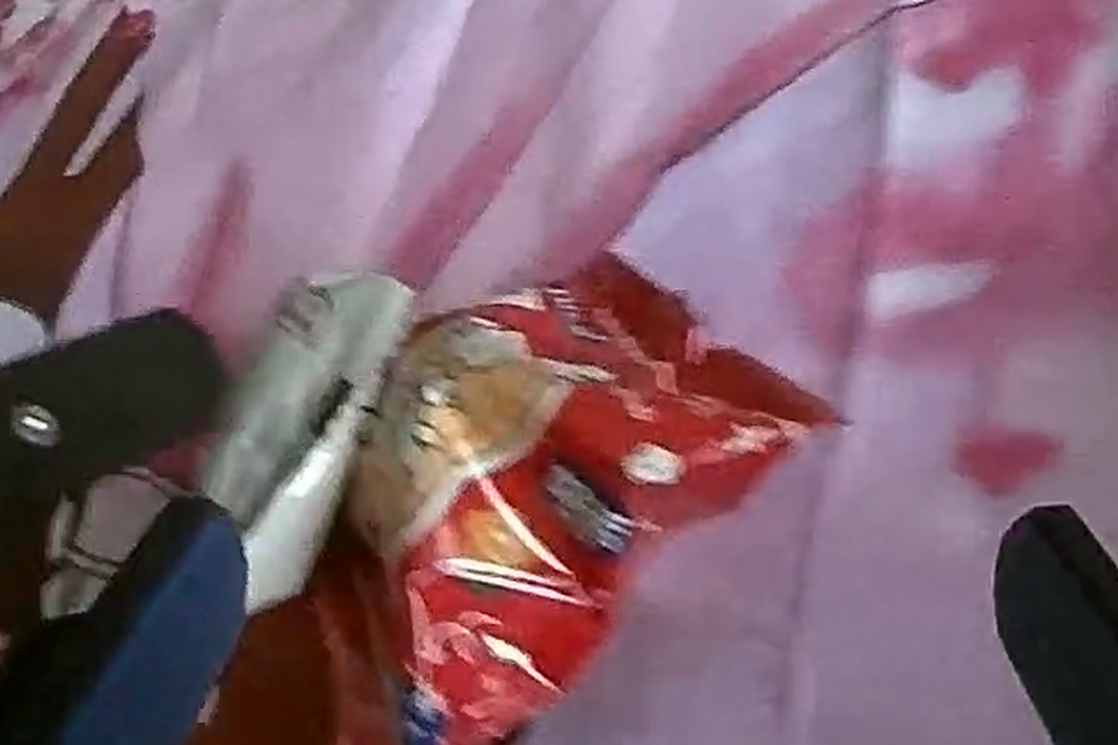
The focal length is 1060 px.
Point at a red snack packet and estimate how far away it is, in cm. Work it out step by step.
Location: (558, 426)
Edge pixels: (392, 373), (617, 593)
Size in the image = sqrt((617 - 392)^2 + (593 - 373)^2) = 315 px
Actual size: about 4.5 cm
Distance = focal length * actual size / size in the image = 1060 * 4.5 / 315 = 15.1 cm
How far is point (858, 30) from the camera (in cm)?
20.9
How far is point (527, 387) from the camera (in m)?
0.146
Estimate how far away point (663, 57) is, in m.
0.227
